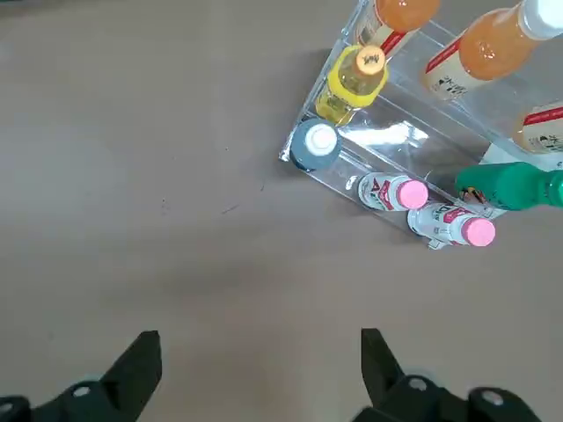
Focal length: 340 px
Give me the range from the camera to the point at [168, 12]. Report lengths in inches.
24.3
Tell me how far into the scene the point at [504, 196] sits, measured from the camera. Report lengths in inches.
17.3
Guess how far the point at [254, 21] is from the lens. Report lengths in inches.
24.4
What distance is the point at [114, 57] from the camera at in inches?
24.6
